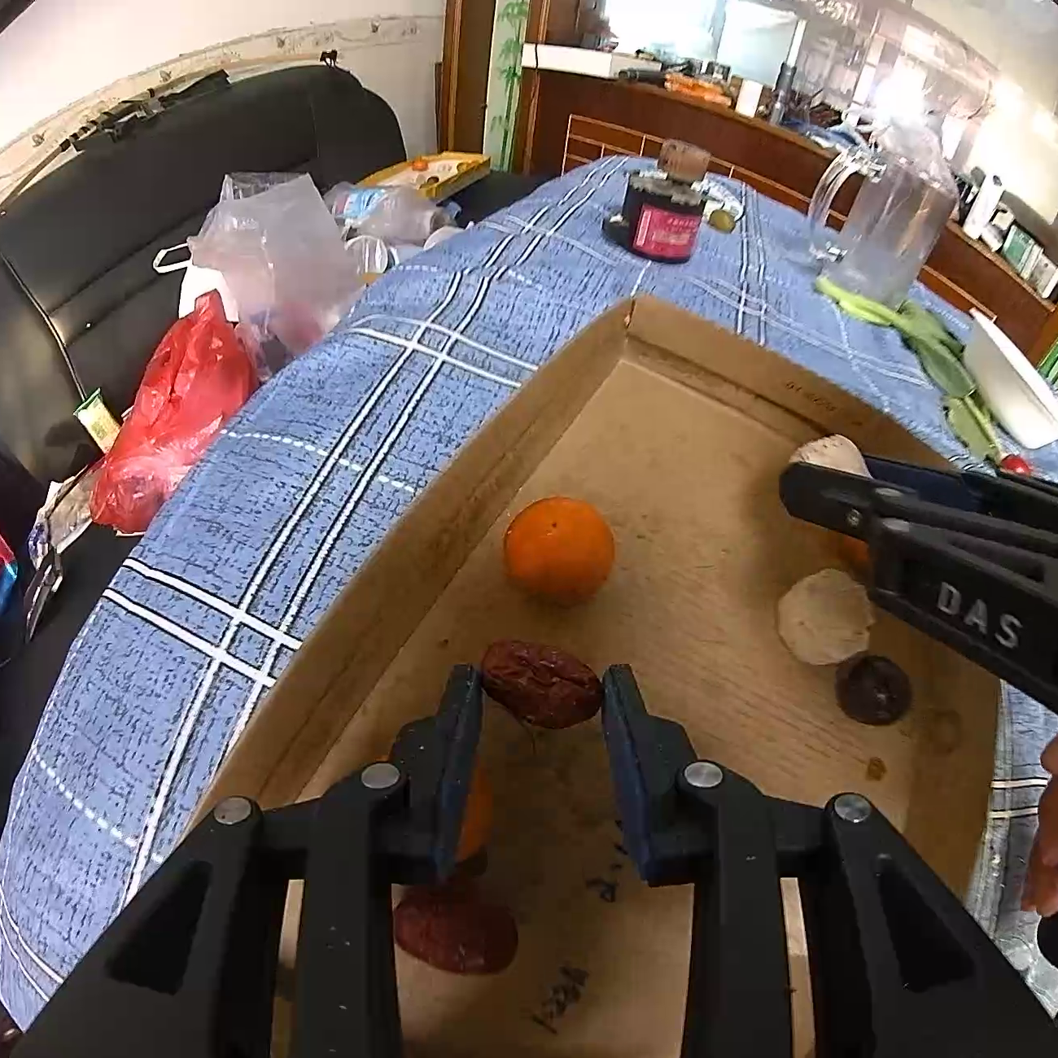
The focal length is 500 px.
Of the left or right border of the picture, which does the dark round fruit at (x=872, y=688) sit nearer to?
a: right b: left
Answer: a
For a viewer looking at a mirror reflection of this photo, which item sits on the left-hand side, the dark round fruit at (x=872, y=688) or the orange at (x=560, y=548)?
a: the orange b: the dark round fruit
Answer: b
